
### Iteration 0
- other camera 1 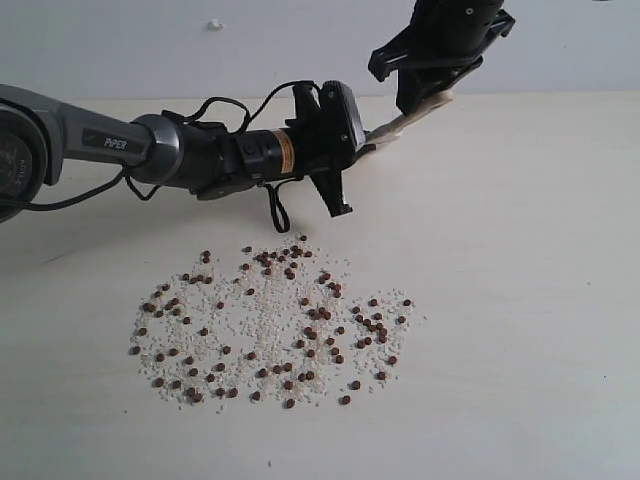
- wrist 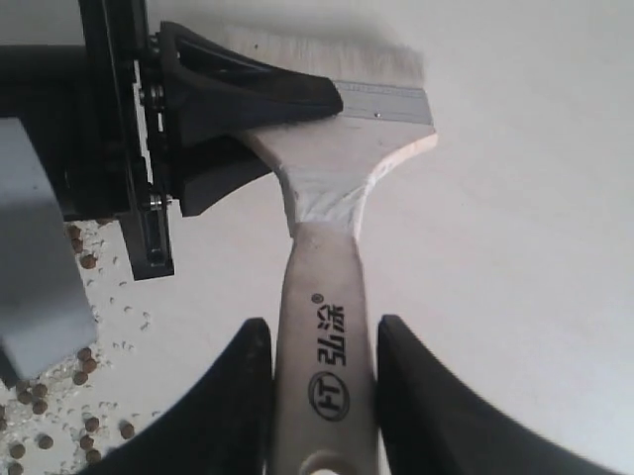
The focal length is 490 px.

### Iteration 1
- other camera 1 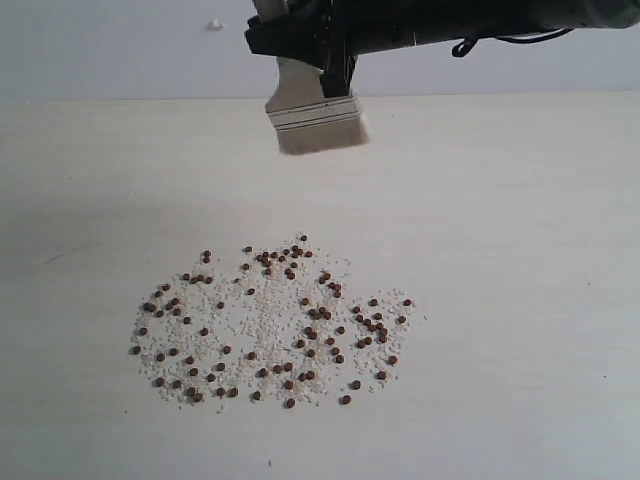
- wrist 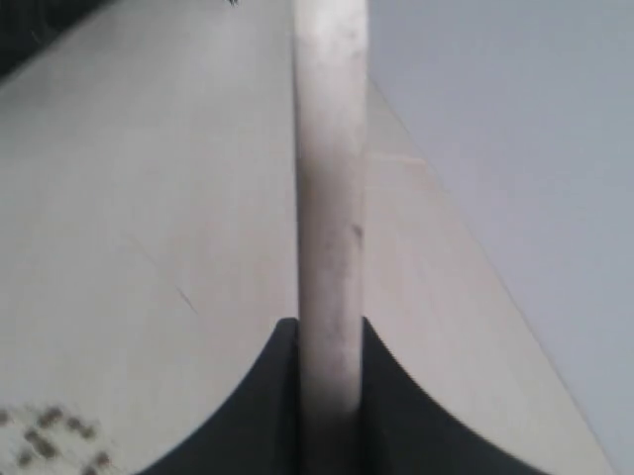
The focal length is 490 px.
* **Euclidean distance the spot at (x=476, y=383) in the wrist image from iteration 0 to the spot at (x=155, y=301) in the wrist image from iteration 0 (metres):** 0.224
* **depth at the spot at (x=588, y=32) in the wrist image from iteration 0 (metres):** 0.270
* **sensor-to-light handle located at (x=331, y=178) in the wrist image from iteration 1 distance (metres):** 0.072
